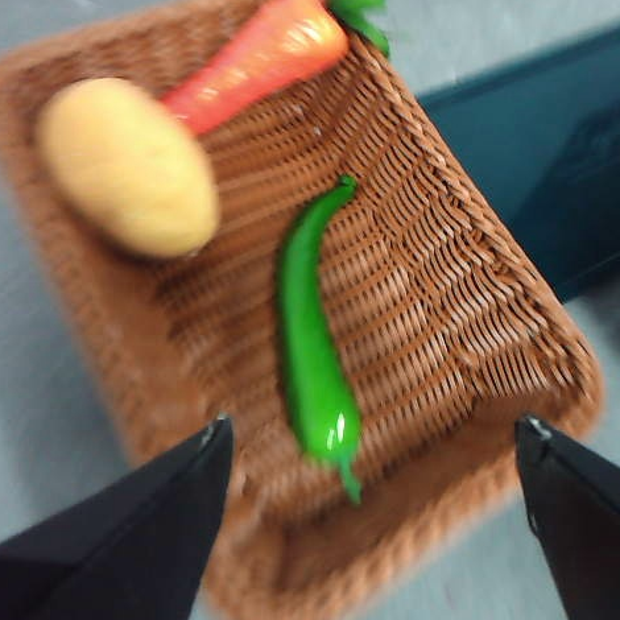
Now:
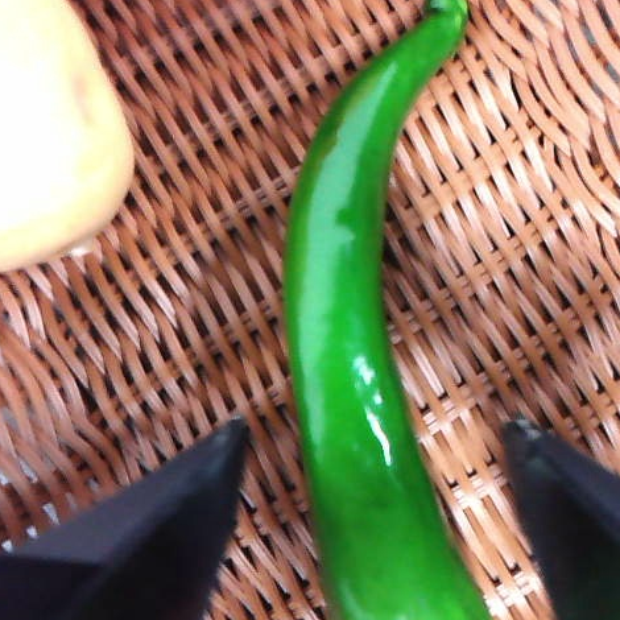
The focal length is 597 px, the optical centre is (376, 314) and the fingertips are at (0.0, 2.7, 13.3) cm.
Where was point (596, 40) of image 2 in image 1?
[403, 199]
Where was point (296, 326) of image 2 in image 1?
[284, 304]
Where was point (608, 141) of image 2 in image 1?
[409, 237]
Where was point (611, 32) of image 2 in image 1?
[408, 197]
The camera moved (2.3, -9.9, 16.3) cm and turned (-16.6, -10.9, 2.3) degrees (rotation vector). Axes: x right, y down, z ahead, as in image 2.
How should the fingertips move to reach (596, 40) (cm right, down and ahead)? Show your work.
Same point in image 1: (403, 199)
Lens distortion: small
Corrected for the turn = (403, 199) rotated by (16.6, 10.9, -2.3) degrees = (520, -7)
Disparity in x = 520 - 596 = -76 px
Pixels from centre = 520 - 376 = 144 px
Depth = (focal length * move right - pixels from centre * move ahead) / disparity = (597 * 2.3 - 144 * 16.3) / (-76) = (1373.1 - 2347.2) / (-76) = -974.1 / (-76) = 12.8 cm
Right of the camera = (x - centre x) * depth / focal length = (596 - 376) * 12.8 / 597 = 4.7 cm
Down from the camera = (y - centre y) * depth / focal length = (40 - 314) * 12.8 / 597 = -5.9 cm
From the fingertips = (right, down, depth) - fingertips = (4.7, -5.9, 12.8) - (0.0, 2.7, 13.3) = (4.7, -8.6, -0.5) cm
Is that point where the fingertips would close? no
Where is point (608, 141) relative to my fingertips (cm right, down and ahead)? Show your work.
Same point in image 1: (409, 237)
Lens distortion: small
Corrected for the turn = (409, 237) rotated by (16.6, 10.9, -2.3) degrees = (527, 39)
Disparity in y = 39 - 141 = -102 px
Pixels from centre = 39 - 314 = -275 px
Depth = (focal length * move down - pixels from centre * move ahead) / disparity = (597 * (-9.9) - (-275) * 16.3) / (-102) = (-5910.3 - (-4482.5)) / (-102) = -1427.8 / (-102) = 14.0 cm
Right of the camera = (x - centre x) * depth / focal length = (608 - 376) * 14.0 / 597 = 5.4 cm
Down from the camera = (y - centre y) * depth / focal length = (141 - 314) * 14.0 / 597 = -4.1 cm
From the fingertips = (right, down, depth) - fingertips = (5.4, -4.1, 14.0) - (0.0, 2.7, 13.3) = (5.4, -6.8, 0.7) cm
Is that point where the fingertips would close? no
